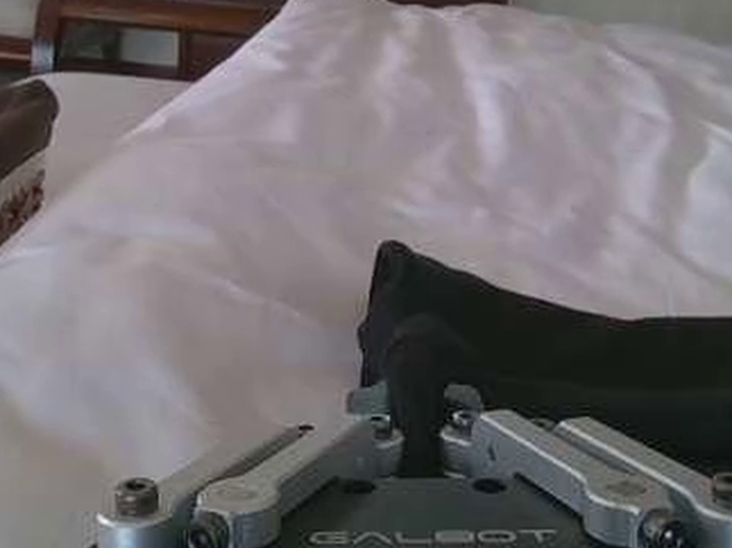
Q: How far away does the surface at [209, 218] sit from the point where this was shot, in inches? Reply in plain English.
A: The surface at [209, 218] is at a depth of 16.2 inches.
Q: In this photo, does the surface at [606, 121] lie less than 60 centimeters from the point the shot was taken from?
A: No
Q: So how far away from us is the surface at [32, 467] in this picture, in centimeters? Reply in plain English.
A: In camera coordinates, the surface at [32, 467] has a depth of 24.0 centimeters.
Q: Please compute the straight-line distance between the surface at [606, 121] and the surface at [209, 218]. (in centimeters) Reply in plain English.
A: Measured in 3D, the distance from the surface at [606, 121] to the surface at [209, 218] is 49.4 centimeters.
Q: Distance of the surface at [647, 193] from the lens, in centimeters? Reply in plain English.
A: From where the picture was taken, the surface at [647, 193] is about 63.9 centimeters away.
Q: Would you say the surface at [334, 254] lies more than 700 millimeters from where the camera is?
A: No
